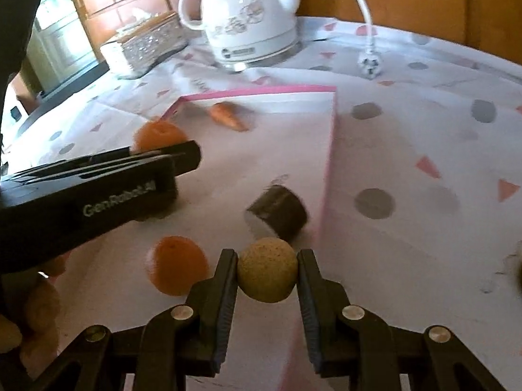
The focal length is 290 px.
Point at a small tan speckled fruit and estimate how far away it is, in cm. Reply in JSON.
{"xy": [268, 268], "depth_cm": 10.4}
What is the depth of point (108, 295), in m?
0.186
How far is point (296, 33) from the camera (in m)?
0.440
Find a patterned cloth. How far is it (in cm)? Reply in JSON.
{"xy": [462, 155], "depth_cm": 22.2}
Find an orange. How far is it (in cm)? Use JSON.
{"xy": [176, 264], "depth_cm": 16.1}
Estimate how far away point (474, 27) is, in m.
0.307
